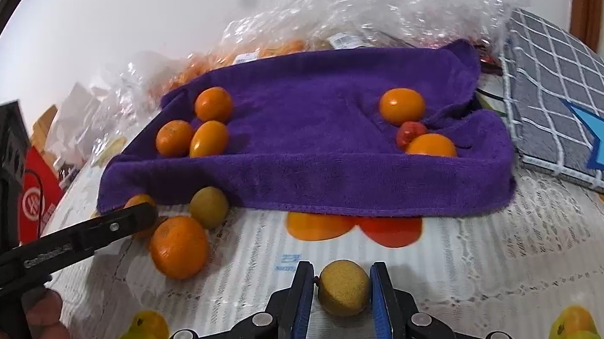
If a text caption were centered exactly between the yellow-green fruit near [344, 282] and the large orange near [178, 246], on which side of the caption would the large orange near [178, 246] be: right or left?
left

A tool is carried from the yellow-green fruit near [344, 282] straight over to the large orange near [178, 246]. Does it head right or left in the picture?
left

